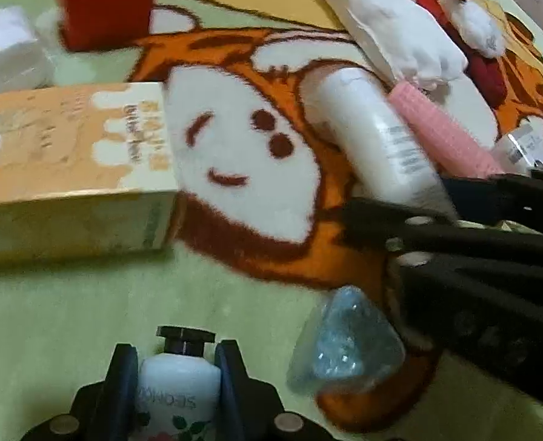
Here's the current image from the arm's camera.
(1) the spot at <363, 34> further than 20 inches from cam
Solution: No
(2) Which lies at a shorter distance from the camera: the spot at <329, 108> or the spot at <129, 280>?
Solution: The nearer one is the spot at <129, 280>.
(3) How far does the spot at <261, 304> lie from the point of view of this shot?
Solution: 5.1 inches from the camera.
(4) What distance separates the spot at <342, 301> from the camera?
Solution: Around 5.1 inches.
